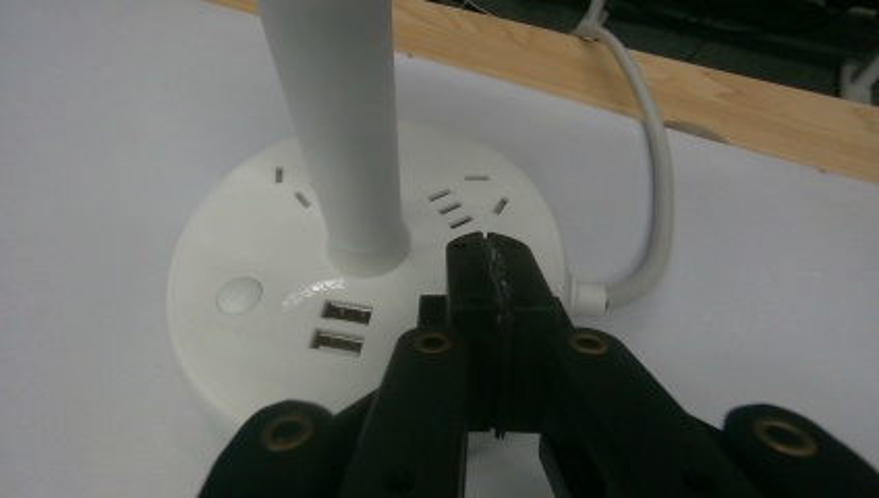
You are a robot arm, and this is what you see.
**In which horizontal direction must the round button at (237, 297) be translated to be centred in the frame?**
right

**For the round button at (237, 297) to reach the stem at (336, 125), which vertical direction in the image does it need to move?**
up

